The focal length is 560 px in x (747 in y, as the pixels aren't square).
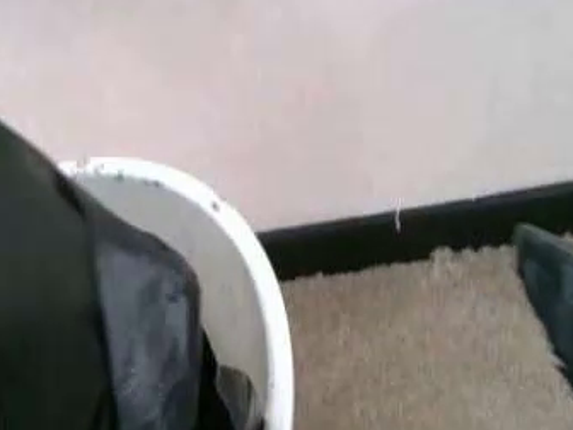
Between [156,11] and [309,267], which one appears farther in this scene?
[309,267]

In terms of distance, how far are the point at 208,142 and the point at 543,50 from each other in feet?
0.967

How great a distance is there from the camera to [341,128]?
0.520 metres

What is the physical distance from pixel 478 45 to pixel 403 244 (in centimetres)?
16.9

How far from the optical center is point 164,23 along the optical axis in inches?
18.17

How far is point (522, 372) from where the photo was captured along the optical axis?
0.507 metres

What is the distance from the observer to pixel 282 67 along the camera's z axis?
0.487 m

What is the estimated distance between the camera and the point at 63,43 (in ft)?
1.532

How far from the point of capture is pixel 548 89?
1.670 feet

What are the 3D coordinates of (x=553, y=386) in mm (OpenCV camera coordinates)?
(226, 110, 496)

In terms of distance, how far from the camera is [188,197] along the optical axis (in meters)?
0.284

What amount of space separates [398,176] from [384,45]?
0.108m

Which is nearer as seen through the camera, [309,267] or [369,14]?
[369,14]

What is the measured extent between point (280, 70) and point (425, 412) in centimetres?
25.7

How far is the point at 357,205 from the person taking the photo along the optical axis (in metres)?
0.567

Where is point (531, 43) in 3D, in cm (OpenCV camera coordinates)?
(20.2, -10.7, 48.7)

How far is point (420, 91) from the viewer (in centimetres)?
50.4

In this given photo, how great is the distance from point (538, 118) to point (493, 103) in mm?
44

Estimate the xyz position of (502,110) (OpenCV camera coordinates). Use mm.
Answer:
(190, -70, 517)

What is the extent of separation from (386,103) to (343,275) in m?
0.154
